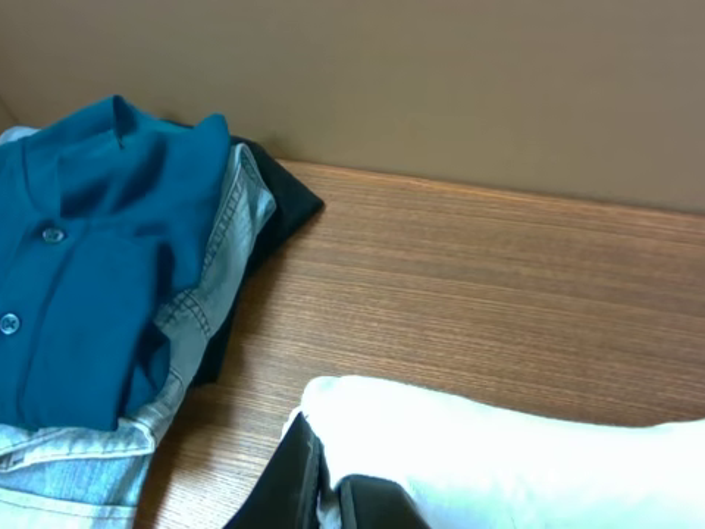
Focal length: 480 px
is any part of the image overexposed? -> yes, the white fabric looks washed out
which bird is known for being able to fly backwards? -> the hummingbird can fly backwards.
Of the point at (11,279) and point (536,246), which is a longer way from the camera? Reply in plain English. -> Point (536,246), by depth.
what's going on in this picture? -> a dark gripper is at a piece of white fabric on a wooden surface, with a pile of clothes including a blue buttoned top and light denim off to the left.
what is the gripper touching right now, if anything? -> it seems to be gripping the edge of some white fabric.
What is the distance between the camera and point (84,403)? [mm] Reply in plain English. -> Point (84,403) sits about 252 millimeters away.
Along the viewing direction, how far away is point (686,228)? [mm] Reply in plain English. -> Looks like 379 millimeters.
